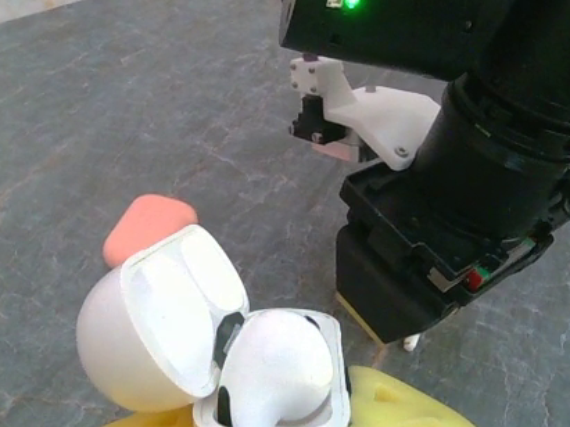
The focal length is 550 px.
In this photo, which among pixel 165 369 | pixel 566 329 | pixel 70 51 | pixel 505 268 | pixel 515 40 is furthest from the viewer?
pixel 70 51

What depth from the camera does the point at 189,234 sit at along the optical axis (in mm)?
104

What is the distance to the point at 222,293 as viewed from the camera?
102mm

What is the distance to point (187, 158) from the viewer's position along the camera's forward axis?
40.4 cm

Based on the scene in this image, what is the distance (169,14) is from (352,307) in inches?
17.40

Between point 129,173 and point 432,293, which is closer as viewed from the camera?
point 432,293

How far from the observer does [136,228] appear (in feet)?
1.05

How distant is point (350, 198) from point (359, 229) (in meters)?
0.03

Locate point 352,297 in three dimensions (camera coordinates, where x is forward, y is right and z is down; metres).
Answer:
(0.267, 0.033, 0.041)

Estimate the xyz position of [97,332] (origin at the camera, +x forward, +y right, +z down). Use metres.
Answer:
(0.067, -0.023, 0.015)

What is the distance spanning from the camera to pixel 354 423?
0.236ft

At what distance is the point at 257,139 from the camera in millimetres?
426

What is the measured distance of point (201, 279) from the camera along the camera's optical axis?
0.314 ft

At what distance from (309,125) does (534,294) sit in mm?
174

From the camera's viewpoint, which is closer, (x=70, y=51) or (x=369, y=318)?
(x=369, y=318)

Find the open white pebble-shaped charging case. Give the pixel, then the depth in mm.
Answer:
(156, 333), 68 mm

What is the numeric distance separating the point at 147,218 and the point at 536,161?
0.22m

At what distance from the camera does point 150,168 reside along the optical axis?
0.39 meters
